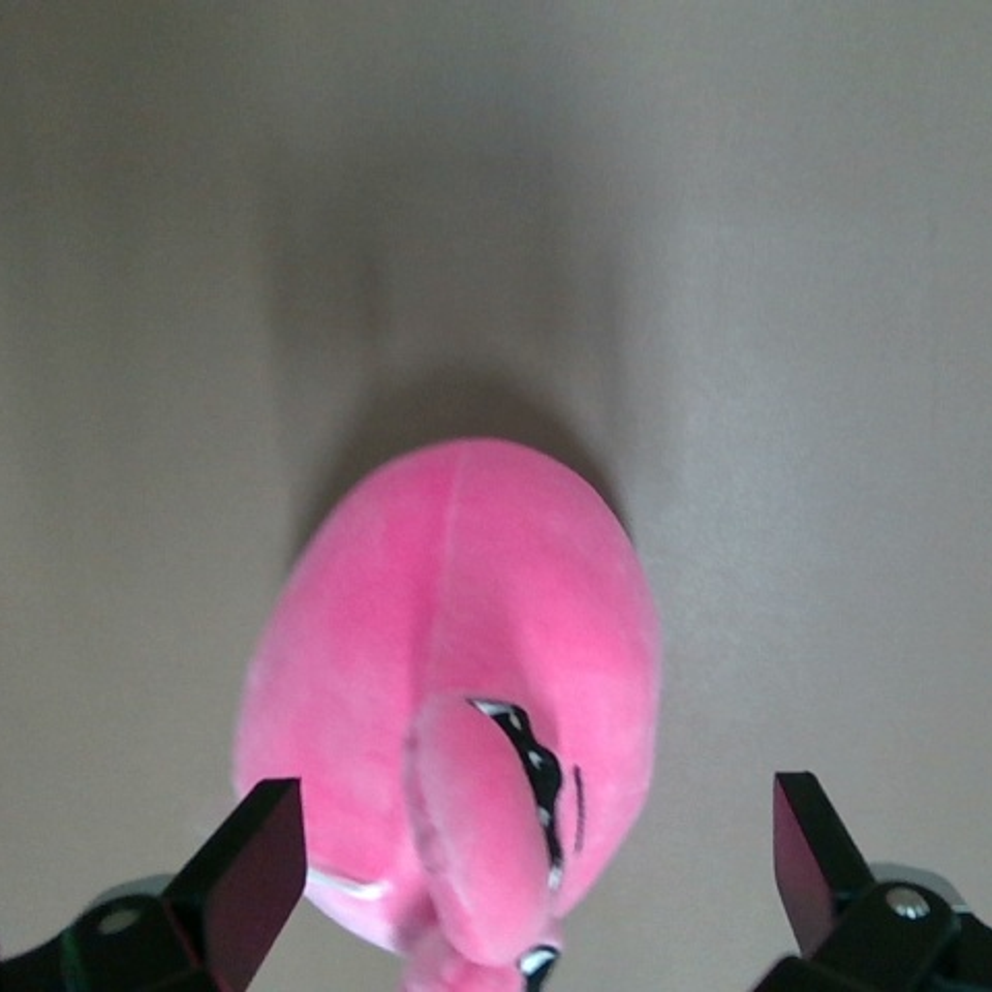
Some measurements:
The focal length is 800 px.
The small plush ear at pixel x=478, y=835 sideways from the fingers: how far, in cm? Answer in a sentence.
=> With respect to the gripper tips, the lateral displacement of the small plush ear at pixel x=478, y=835 is 1.5 cm left.
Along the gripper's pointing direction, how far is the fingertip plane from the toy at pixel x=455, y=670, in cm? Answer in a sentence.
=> Only counting the approach direction, the toy at pixel x=455, y=670 is forward of the fingertip plane by 6.2 cm.
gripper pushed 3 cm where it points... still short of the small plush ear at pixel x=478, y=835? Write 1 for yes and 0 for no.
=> 0
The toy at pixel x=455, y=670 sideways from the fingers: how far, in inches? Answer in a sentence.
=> The sideways correction needed to align the end effector with the toy at pixel x=455, y=670 is 1.1 in left.
